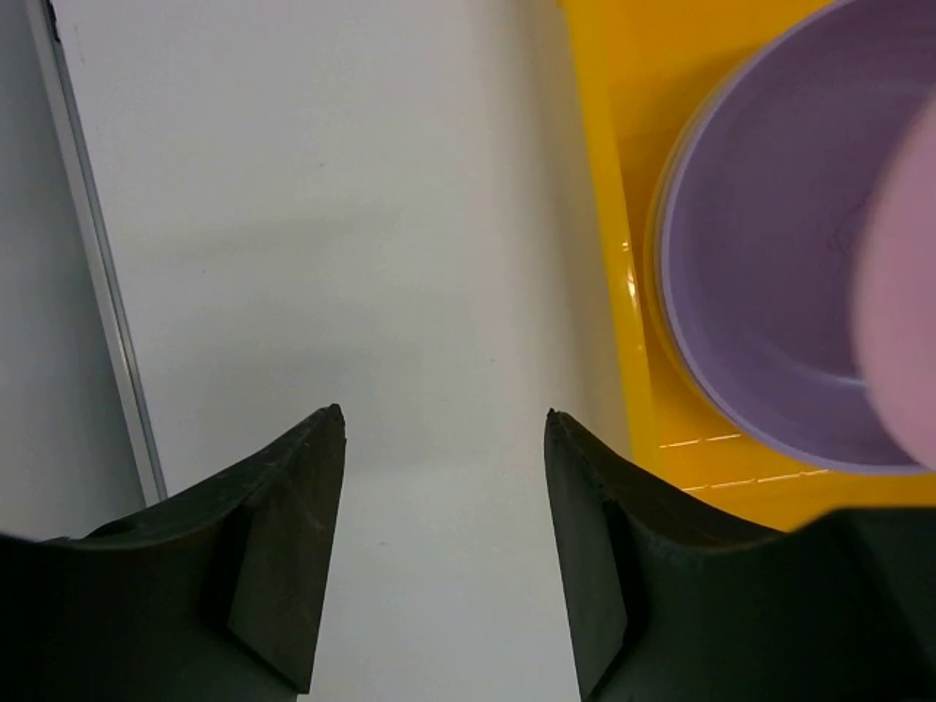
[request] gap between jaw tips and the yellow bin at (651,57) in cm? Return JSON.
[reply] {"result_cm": 23.7}
